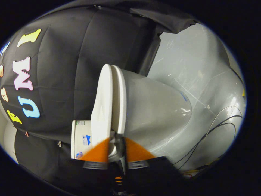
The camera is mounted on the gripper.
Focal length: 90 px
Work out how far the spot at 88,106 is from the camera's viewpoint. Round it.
78 centimeters
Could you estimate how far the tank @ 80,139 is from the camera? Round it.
42 centimeters
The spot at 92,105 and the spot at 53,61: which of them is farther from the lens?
the spot at 92,105
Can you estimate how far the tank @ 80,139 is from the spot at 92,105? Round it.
43 centimeters
